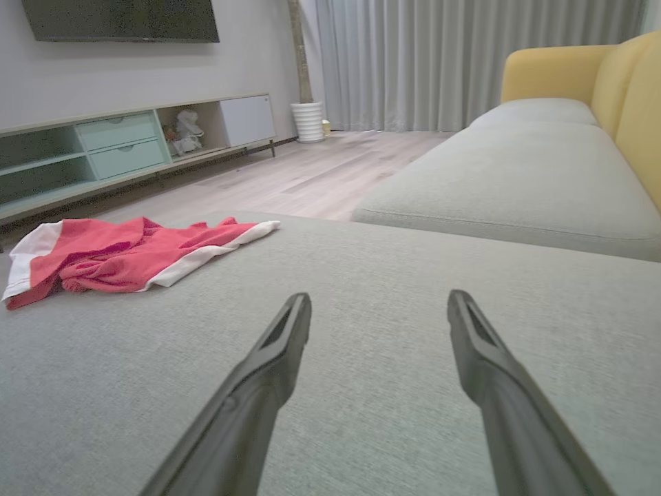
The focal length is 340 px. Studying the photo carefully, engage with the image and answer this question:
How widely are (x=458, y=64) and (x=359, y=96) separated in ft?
3.76

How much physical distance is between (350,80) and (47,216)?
312.4 centimetres

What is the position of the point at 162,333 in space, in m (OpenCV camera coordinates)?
(-0.142, 0.073, 0.301)

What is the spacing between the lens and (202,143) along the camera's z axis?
109.00 inches

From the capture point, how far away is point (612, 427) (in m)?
0.15

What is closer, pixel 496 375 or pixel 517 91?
pixel 496 375

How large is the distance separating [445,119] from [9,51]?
330.2cm

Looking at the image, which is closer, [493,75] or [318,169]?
[318,169]

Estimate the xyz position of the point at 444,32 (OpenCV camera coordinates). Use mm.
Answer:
(1087, -2056, 3252)

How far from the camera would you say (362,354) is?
0.771 ft

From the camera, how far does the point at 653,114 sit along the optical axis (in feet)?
2.40

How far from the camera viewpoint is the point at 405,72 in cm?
360.0

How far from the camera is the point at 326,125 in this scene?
3821 mm

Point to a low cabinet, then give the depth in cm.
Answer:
(70, 147), 196.1 cm

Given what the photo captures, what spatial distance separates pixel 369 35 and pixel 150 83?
2275mm

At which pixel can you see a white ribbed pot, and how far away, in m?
(308,120), 3.568 m

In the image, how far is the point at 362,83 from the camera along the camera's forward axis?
3.91 meters

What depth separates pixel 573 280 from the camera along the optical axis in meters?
0.28

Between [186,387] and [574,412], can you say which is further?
[186,387]
